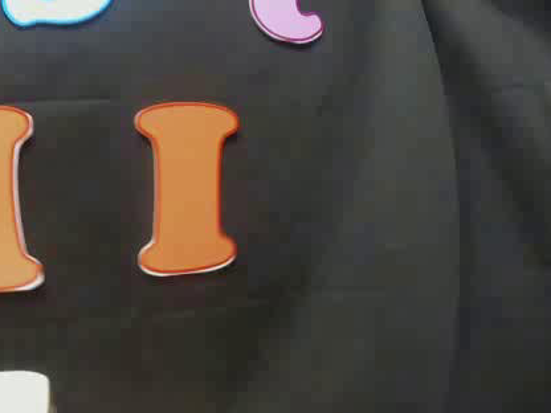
Camera distance of point (228, 122) (millimeters)? A rough figure will do. Leave out the unit. -> 699
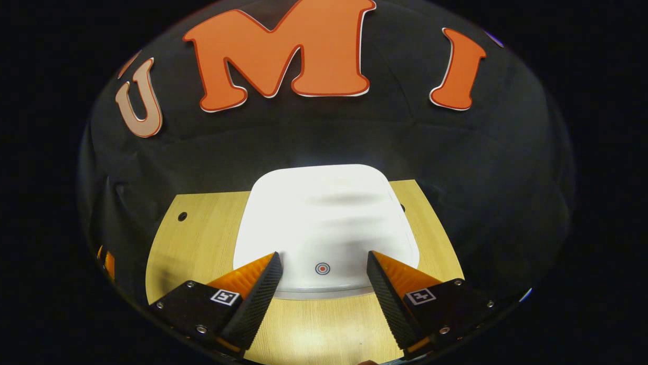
Camera distance of point (396, 69) (millimeters)? A rough figure will do. Leave out the unit. -> 233
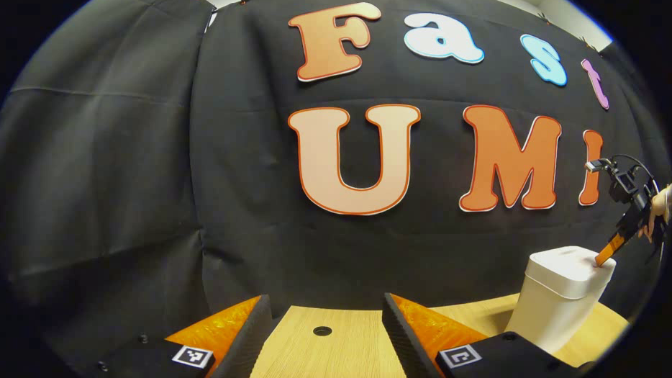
Camera distance of point (189, 244) (millimeters)? A rough figure will do. Leave out the unit. -> 627
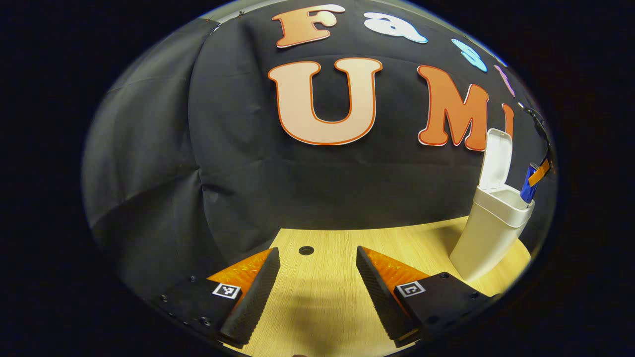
Camera distance of point (295, 126) (millimeters)? A rough figure will do. Leave out the unit. -> 460
